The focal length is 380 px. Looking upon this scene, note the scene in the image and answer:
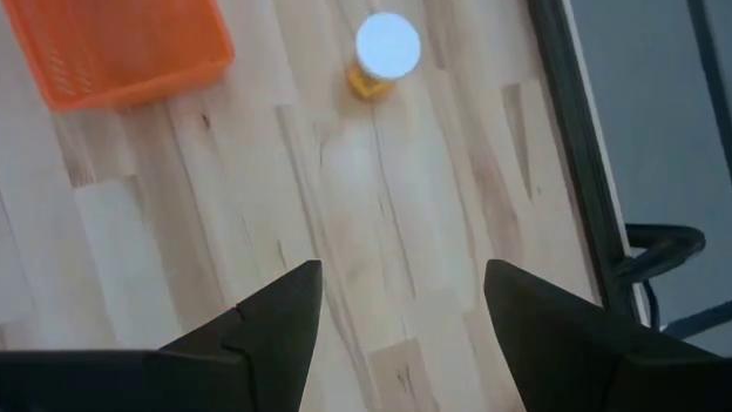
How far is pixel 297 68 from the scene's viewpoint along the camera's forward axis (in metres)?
0.308

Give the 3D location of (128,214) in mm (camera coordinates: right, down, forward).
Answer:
(-176, 6, 281)

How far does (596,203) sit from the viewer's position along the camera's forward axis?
34.5cm

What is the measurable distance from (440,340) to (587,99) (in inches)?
9.94

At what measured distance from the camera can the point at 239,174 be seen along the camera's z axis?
11.68 inches

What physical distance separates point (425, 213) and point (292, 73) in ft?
0.517

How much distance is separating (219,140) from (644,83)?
1588 mm

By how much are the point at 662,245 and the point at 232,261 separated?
1.211 feet

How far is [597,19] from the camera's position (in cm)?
132.5

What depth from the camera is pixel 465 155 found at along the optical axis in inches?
13.11

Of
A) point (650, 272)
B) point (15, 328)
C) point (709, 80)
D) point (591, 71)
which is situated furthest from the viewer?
point (709, 80)

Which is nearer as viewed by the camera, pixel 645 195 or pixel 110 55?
pixel 110 55

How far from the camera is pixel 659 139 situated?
1.364m

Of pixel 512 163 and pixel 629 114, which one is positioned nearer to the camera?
pixel 512 163

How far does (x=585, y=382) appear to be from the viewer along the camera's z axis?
0.210 feet

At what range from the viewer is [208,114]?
0.963 ft

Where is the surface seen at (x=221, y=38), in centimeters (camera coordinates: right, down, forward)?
(-9.4, -10.9, 24.7)

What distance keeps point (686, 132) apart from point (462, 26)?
1.525 metres

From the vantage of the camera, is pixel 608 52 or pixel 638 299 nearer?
pixel 638 299

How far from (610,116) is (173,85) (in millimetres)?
1473

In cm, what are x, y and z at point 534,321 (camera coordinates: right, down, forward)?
(3.5, 2.4, 7.9)

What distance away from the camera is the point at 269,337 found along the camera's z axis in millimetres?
66

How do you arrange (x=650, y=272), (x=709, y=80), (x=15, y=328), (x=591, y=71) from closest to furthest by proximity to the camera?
(x=15, y=328)
(x=650, y=272)
(x=591, y=71)
(x=709, y=80)
